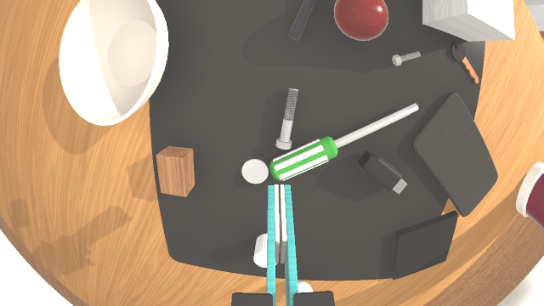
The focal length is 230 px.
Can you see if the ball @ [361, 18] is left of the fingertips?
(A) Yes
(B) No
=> B
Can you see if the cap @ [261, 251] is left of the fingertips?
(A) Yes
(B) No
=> A
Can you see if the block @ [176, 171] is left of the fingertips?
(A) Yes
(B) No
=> A
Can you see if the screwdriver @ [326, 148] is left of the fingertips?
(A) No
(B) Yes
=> A
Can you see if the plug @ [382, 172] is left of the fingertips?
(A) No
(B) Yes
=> A
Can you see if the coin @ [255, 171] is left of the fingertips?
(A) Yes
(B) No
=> A
